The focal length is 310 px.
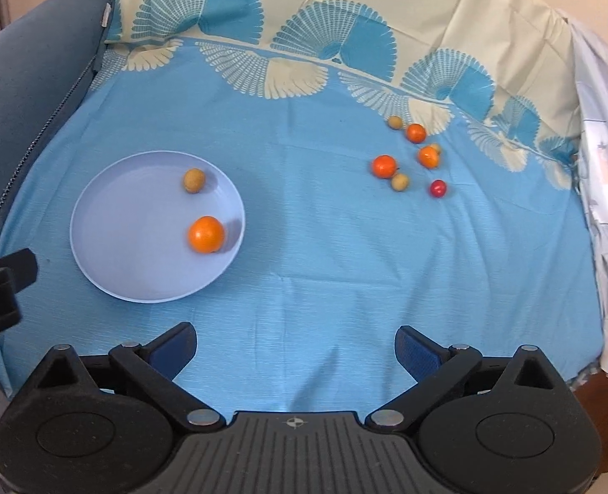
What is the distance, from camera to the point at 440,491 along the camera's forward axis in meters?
0.04

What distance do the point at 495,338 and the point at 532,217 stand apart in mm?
367

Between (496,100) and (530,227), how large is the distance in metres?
0.34

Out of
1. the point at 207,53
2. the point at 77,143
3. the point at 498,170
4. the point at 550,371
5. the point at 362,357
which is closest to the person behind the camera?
the point at 550,371

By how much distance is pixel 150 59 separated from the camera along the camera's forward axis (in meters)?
0.44

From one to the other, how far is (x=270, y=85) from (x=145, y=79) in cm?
21.6

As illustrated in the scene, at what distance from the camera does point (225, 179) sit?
34.3 centimetres

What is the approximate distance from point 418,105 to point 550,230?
40.5 centimetres

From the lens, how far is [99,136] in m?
0.35

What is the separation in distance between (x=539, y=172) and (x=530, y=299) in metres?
0.46

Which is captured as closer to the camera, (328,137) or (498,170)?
(328,137)

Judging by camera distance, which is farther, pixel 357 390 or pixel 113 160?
pixel 113 160

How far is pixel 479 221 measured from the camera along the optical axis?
47.6cm

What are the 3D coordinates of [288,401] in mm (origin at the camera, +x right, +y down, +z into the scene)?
(-14, 143, 265)

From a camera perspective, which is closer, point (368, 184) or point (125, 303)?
point (125, 303)

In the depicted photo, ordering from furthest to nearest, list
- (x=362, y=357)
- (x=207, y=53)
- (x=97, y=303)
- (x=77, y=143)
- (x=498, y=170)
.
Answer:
1. (x=498, y=170)
2. (x=207, y=53)
3. (x=77, y=143)
4. (x=362, y=357)
5. (x=97, y=303)

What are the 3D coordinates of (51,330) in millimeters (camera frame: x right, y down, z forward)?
(-246, 80, 224)

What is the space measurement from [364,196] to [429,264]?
0.425ft

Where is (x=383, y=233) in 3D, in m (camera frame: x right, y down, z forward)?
(0.104, -0.018, 0.402)

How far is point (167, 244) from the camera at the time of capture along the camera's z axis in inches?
12.02

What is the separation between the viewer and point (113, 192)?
0.31 m

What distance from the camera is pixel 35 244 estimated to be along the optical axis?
0.26m

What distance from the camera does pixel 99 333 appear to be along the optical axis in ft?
0.79
